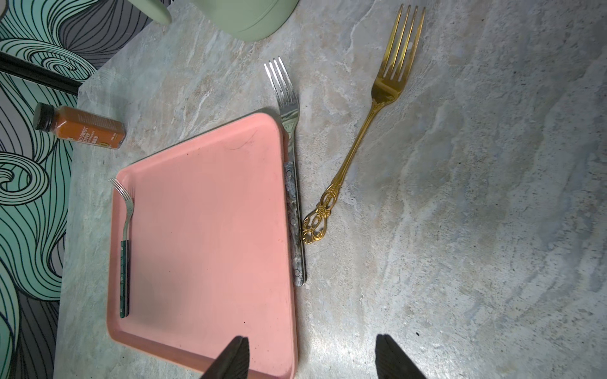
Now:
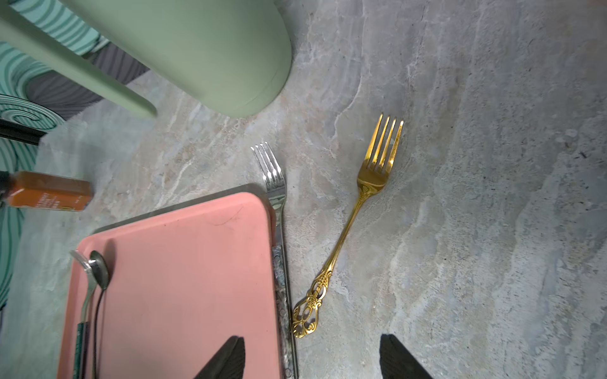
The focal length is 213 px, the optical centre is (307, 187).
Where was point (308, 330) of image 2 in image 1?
[317, 237]
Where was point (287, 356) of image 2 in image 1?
[297, 259]
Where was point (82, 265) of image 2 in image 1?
[120, 192]
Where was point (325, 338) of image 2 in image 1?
[332, 244]
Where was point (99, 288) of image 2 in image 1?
[135, 212]
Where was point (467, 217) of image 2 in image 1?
[487, 116]
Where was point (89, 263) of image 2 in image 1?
[126, 191]
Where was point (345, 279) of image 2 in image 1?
[353, 191]
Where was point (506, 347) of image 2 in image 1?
[516, 244]
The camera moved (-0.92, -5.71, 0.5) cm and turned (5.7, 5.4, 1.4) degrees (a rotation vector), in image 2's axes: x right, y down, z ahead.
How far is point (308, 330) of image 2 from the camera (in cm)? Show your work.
Same point in image 1: (317, 237)
Lens distortion: small, but non-square pixels can throw off triangulation
Depth ≈ 20.6 cm
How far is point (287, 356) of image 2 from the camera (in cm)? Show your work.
Same point in image 1: (297, 259)
Lens distortion: small, but non-square pixels can throw off triangulation
Depth ≈ 20.5 cm
